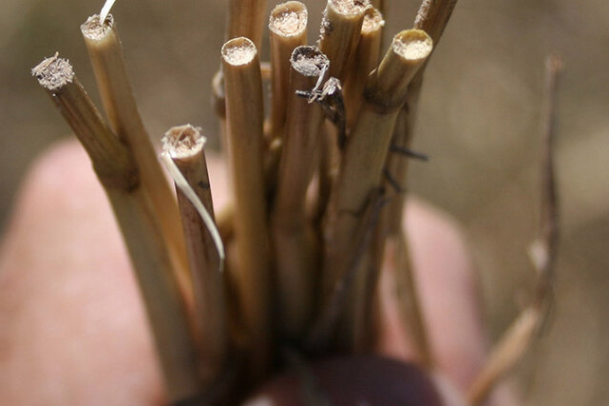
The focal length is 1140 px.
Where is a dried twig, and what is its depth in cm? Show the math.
Pixel: (538, 256)
Opposite edges: (478, 404), (561, 62)
Span in pixels = √((561 − 478)² + (404 − 62)²) = 352 px
Physical span ≈ 3.5 cm
Distance from the camera = focal length × physical span / span in pixels = 1140 × 3.5 / 352 = 11.3 cm
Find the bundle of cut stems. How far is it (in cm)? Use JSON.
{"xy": [274, 181], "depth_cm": 9.6}
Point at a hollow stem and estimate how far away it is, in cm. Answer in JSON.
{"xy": [132, 227], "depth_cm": 9.4}
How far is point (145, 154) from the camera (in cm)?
9.2
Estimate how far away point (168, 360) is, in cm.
10.5
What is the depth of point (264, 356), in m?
0.109
